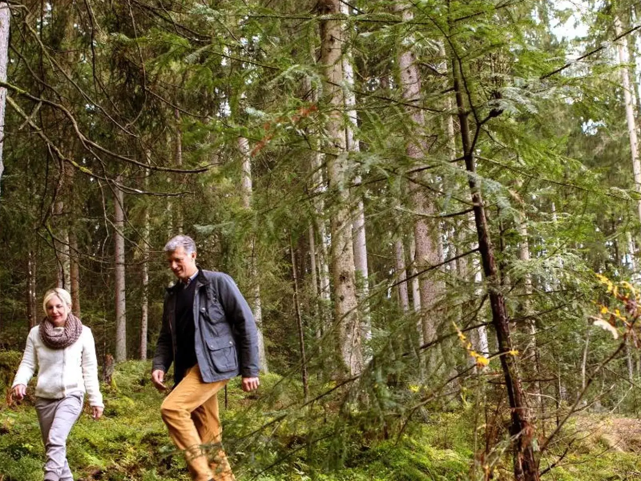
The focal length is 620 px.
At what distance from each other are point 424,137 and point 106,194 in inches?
329

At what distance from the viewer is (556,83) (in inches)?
154

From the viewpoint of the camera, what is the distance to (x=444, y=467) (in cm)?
705

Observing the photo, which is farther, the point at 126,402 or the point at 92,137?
the point at 126,402

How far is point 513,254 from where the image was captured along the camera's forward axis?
4059 mm

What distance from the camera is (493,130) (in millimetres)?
4198

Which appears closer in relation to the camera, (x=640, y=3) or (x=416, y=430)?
(x=416, y=430)

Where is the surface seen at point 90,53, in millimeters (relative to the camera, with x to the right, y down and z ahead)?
(-2961, -2415, 8380)

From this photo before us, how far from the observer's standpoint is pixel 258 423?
5.12 metres

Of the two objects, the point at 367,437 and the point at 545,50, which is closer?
the point at 545,50

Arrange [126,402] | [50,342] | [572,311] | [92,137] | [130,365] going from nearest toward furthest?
1. [572,311]
2. [50,342]
3. [92,137]
4. [126,402]
5. [130,365]

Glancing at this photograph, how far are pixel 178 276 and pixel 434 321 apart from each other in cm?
248

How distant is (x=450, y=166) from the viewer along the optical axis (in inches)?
144

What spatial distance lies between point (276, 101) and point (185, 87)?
2527 millimetres

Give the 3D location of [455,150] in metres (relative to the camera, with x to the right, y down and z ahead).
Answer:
(1.02, -0.67, 4.68)

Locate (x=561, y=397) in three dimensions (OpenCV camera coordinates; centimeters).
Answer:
(163, 106, 409)

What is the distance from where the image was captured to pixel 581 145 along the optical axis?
2676 cm

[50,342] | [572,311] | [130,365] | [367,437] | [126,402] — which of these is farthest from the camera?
[130,365]

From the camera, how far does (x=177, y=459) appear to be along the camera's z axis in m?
7.68

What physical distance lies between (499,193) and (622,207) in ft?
3.60

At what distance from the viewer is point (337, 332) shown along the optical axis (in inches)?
162

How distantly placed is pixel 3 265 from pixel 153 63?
12.8 m

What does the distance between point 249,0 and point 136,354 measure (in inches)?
714
